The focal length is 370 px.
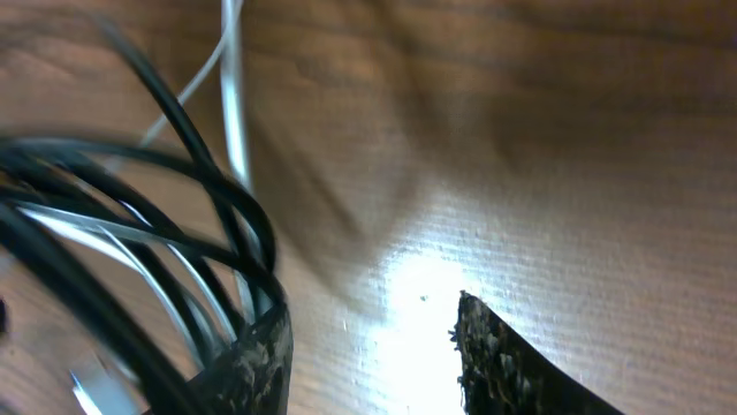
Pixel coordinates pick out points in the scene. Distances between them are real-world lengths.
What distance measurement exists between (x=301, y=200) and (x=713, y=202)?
154 mm

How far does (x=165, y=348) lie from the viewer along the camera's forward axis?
23.9cm

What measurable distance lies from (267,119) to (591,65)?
0.135 m

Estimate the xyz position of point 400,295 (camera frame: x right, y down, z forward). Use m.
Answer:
(0.016, 0.040, 0.167)

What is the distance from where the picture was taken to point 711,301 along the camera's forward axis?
122mm

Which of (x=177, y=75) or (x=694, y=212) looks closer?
(x=694, y=212)

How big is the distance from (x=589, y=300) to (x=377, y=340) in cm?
9.1

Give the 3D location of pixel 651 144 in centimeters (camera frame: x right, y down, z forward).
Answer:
(9.4, -2.0, 12.2)

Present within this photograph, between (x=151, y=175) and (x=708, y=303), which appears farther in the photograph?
(x=151, y=175)

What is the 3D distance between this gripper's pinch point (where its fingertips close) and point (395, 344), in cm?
8.4

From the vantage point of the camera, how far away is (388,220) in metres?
0.163

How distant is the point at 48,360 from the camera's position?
303 millimetres

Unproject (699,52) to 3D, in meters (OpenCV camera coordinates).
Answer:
(0.102, -0.047, 0.113)

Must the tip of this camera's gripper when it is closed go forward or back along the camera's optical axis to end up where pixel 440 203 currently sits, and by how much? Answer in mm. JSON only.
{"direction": "forward", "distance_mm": 58}

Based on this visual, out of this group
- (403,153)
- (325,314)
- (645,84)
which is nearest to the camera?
(645,84)

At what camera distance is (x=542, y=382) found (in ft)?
0.193

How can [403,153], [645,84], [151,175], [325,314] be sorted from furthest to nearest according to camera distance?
[151,175] > [325,314] > [403,153] > [645,84]

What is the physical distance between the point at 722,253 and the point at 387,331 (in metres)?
0.125

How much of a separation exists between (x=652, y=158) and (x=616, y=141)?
0.012m

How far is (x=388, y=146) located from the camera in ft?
0.519

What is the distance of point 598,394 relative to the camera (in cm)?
14.0

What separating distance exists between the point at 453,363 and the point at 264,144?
0.439 feet

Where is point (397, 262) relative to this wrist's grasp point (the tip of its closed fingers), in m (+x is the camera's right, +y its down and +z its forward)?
(0.015, -0.010, 0.070)

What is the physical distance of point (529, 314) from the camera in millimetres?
146

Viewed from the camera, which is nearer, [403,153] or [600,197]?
[600,197]

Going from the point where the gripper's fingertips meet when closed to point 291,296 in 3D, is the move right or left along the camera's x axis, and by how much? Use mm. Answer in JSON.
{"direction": "left", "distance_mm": 37}

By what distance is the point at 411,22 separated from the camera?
0.146m
